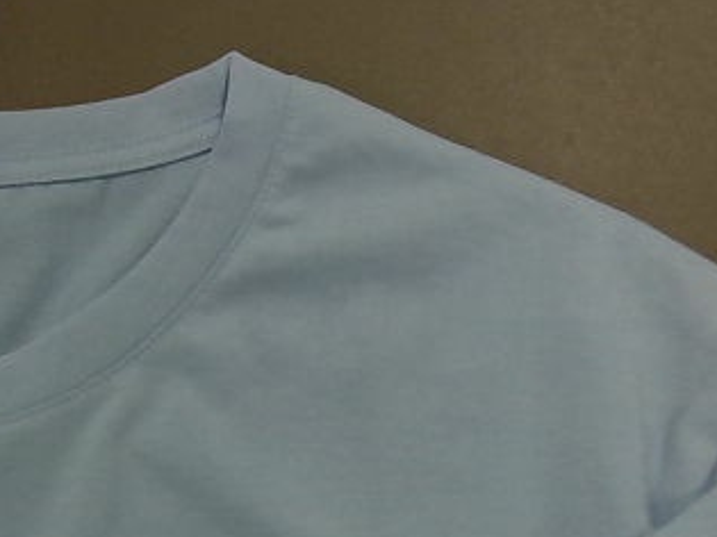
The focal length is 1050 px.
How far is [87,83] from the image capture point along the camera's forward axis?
30.9 centimetres

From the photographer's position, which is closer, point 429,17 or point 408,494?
point 408,494

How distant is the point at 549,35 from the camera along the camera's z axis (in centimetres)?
31.8

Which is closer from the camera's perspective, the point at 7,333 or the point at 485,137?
the point at 7,333

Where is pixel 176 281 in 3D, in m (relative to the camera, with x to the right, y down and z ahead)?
(-0.051, 0.003, 0.291)

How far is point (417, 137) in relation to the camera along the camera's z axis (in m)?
0.31

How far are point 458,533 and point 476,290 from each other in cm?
6.6

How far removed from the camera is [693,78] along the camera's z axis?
12.41 inches

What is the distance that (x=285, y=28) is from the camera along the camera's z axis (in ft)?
1.04

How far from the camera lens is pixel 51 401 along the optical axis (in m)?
0.28

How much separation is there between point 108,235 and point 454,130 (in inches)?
4.04

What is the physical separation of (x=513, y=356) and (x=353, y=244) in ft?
0.17

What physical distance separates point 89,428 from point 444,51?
5.84 inches

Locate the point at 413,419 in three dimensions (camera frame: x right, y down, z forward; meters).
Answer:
(0.015, 0.041, 0.282)

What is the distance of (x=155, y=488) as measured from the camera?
0.897 ft

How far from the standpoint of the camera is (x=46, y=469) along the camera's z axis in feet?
0.90

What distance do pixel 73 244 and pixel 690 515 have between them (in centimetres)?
18.1

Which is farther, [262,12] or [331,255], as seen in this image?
[262,12]

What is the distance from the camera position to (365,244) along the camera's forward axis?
296 mm

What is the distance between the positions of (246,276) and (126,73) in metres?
0.07

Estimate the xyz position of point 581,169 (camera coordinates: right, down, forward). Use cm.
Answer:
(6.2, -2.7, 30.6)
